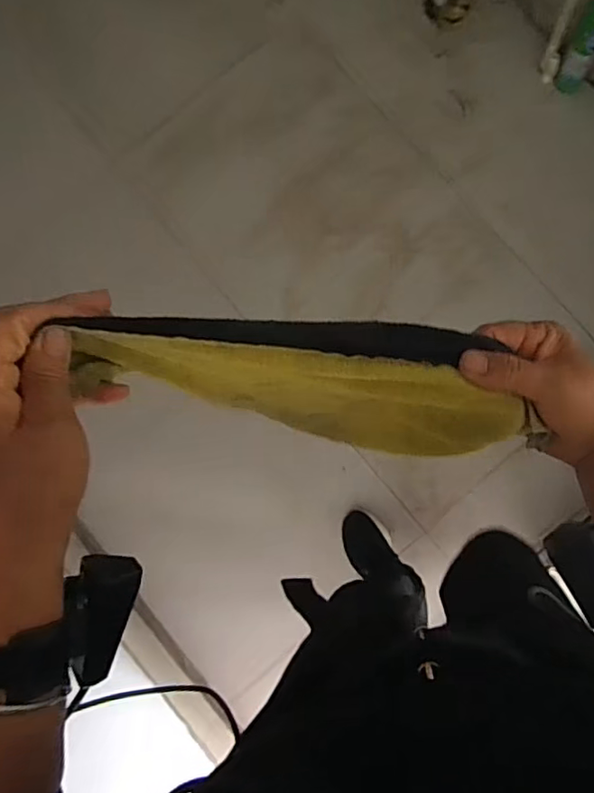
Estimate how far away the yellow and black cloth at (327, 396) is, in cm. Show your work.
Endpoints: (72, 364), (534, 408)
Actual span ≈ 32.3 cm
Apparent span = sqrt((534 - 72)^2 + (408 - 364)^2) = 464 px
Focal length ≈ 560 px
Distance from the camera = focal length * actual span / apparent span = 560 * 32.3 / 464 = 39.0 cm
